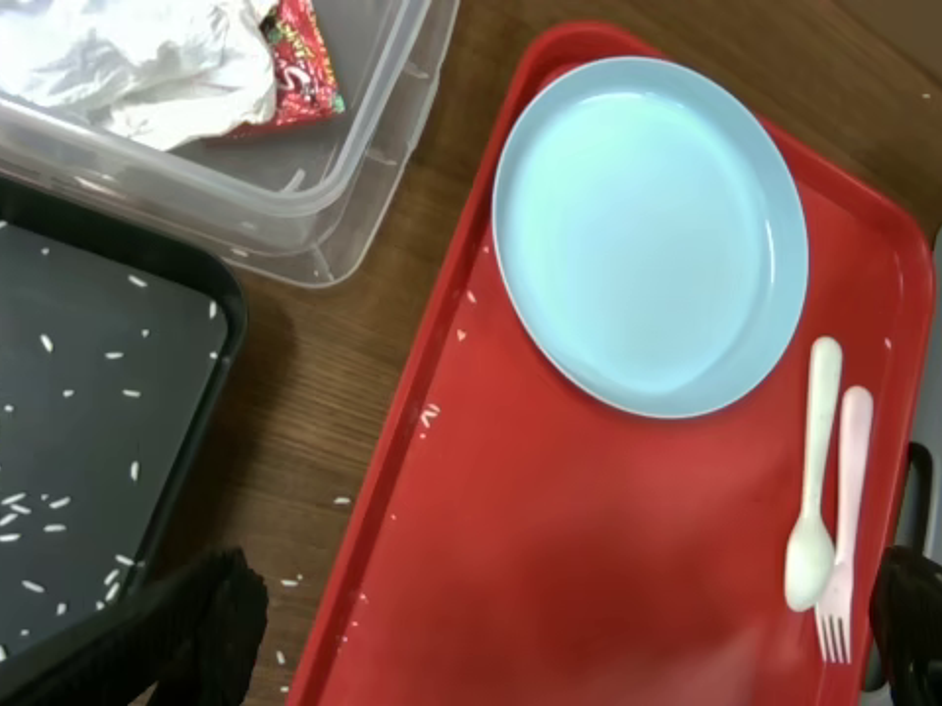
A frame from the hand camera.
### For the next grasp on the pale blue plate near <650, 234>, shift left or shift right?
Looks like right.

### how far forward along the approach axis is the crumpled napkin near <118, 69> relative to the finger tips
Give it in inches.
Approx. 7.1 in.

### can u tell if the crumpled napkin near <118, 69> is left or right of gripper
Left, no doubt.

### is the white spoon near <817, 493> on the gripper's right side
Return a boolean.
true

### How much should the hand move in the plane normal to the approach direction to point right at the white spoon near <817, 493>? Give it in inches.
The alignment correction needed for the white spoon near <817, 493> in the tool frame is 5.7 in to the right and 6.4 in down.

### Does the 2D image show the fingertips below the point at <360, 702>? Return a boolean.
False.

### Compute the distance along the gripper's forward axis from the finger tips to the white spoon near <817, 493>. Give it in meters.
The white spoon near <817, 493>: 0.226 m.

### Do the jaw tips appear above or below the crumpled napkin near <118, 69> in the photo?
In the photo, the jaw tips are below the crumpled napkin near <118, 69>.

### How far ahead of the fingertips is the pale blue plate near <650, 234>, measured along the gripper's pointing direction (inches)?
I'd say 10.4 in.

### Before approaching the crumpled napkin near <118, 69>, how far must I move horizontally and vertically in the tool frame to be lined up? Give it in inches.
Move 6.4 in to the left and 2.6 in up.

